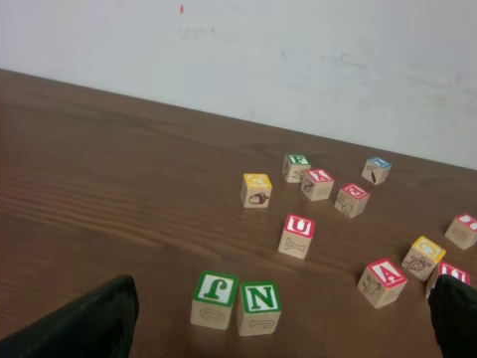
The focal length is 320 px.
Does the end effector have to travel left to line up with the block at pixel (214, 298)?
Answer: yes
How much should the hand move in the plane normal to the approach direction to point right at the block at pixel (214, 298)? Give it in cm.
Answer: 5.0 cm left; 11.5 cm down
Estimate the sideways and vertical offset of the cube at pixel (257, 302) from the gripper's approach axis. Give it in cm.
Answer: 1.8 cm left; 12.1 cm down
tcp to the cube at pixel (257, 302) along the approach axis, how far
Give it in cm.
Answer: 10.9 cm
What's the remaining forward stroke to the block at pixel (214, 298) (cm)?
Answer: 10.7 cm
